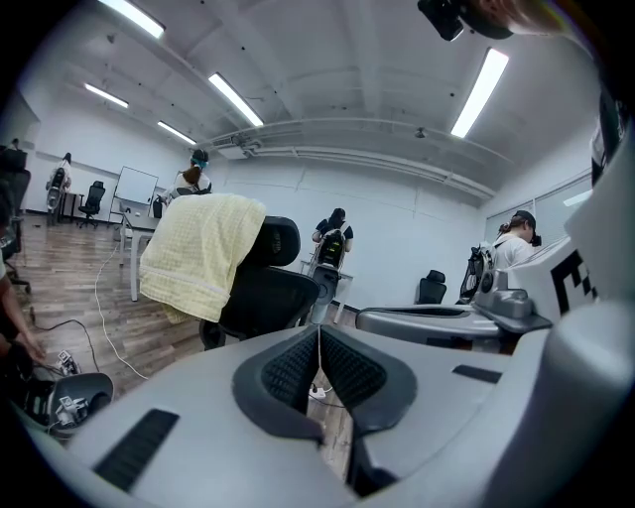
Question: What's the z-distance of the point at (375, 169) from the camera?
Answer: About 2.63 m from the camera.

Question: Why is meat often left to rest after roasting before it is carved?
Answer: Resting allows the juices to redistribute, so that the meat stays moist when it is carved.

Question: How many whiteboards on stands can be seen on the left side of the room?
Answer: There is one whiteboard on the left side of the room.

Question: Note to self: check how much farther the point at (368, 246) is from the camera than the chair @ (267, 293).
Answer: Around 2.19 m, I think.

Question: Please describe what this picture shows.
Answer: The picture shows a wide-angle view past a gripper into a white-walled room with a wood-look floor, where several people wearing head-mounted gear stand among office chairs and tables.

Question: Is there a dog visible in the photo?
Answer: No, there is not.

